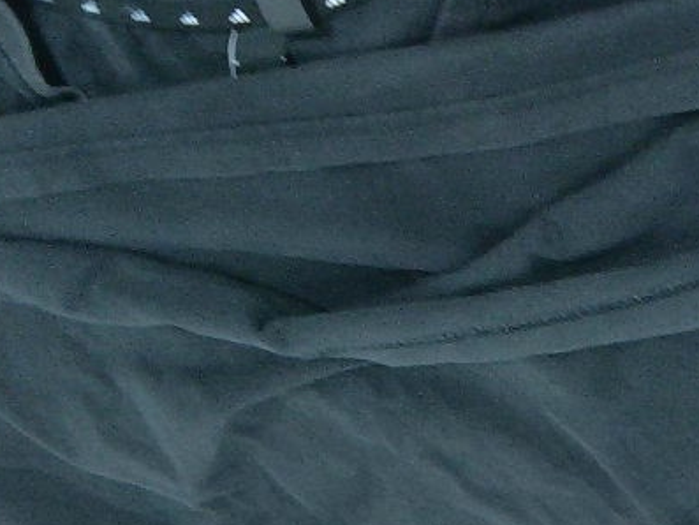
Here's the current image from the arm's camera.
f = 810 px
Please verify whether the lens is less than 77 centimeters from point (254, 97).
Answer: Yes.
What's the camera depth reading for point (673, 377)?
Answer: 31.5 centimeters.
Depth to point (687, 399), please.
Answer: 31.6 centimeters.
